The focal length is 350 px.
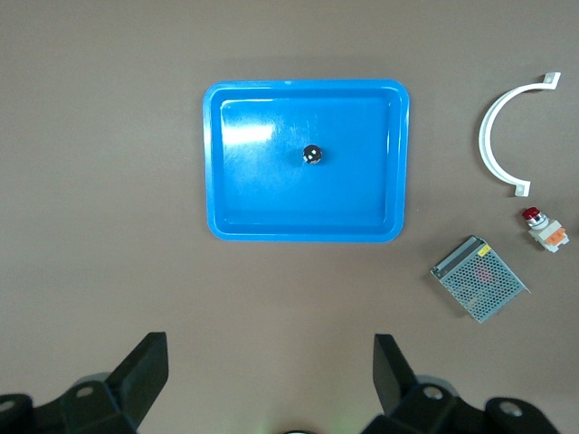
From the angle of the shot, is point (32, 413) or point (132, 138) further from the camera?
point (132, 138)

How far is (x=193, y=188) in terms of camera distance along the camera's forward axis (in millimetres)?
629

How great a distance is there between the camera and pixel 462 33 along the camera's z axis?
562 millimetres

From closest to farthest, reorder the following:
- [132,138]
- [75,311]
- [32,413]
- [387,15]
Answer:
1. [32,413]
2. [387,15]
3. [132,138]
4. [75,311]

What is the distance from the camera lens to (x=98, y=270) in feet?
2.181

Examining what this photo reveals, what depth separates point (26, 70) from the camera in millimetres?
607

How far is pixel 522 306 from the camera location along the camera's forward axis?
63.7 cm

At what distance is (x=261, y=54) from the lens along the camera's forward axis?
58.4cm

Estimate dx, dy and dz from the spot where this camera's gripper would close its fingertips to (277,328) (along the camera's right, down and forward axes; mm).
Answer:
(-18, 143, 504)

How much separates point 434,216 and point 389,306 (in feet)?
0.601

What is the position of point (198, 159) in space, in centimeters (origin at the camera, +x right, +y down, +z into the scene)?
(-16.6, -10.8, 61.9)

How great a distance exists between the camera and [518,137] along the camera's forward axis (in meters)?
0.586

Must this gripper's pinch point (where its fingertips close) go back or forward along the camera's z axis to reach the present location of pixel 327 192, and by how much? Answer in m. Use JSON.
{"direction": "forward", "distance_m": 0.453}

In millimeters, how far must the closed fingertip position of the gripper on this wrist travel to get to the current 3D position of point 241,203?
480

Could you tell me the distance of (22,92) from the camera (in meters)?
0.613

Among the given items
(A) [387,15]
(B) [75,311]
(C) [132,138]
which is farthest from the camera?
(B) [75,311]

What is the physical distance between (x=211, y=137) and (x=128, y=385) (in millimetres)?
520

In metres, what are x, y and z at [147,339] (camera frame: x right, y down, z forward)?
(-0.059, 0.048, 0.142)

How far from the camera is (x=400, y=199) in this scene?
58.7cm

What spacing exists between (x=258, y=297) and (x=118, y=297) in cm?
27.1

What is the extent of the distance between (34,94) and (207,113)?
318 millimetres

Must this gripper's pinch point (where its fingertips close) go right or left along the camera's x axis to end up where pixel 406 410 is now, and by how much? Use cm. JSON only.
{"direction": "right", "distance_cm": 4.2}

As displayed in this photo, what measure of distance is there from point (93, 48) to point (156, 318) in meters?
0.498

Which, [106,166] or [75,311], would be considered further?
[75,311]

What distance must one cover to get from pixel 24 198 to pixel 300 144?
1.714 ft

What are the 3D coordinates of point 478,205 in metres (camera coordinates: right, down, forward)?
(0.325, -0.027, 0.610)

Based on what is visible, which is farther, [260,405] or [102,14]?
[260,405]
